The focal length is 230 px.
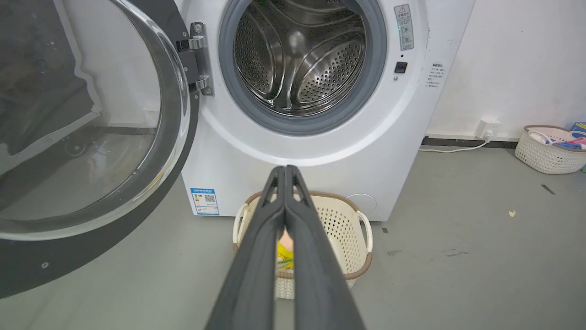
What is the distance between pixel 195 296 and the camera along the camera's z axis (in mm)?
525

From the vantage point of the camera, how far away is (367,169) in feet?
1.891

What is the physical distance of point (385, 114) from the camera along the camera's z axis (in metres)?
0.510

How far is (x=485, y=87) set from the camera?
0.976 metres

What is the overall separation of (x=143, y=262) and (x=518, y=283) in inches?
39.88

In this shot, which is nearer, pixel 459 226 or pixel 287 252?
pixel 287 252

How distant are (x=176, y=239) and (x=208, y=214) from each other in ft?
0.365

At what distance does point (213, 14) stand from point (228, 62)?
0.087 meters

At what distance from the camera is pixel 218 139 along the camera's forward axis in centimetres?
53.5

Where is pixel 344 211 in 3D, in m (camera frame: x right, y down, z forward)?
(0.150, 0.140, 0.603)

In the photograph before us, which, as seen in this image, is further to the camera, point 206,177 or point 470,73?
point 470,73

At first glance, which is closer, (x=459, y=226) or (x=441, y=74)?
(x=441, y=74)

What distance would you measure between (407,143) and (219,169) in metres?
0.477

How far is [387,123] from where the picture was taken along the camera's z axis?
51.3cm

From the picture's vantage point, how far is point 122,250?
2.036 ft

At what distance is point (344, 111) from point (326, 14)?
0.398 m

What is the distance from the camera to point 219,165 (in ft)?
1.898

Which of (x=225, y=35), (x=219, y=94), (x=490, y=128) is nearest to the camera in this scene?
(x=225, y=35)

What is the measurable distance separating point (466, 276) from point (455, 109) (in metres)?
0.789

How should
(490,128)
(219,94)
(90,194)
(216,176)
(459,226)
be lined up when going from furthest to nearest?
(490,128), (459,226), (216,176), (219,94), (90,194)

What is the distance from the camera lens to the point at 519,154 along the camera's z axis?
1.056m

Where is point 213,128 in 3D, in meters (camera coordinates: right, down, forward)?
(-0.179, -0.075, 0.520)

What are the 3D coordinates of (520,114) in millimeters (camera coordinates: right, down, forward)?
(1147, -227, 1041)
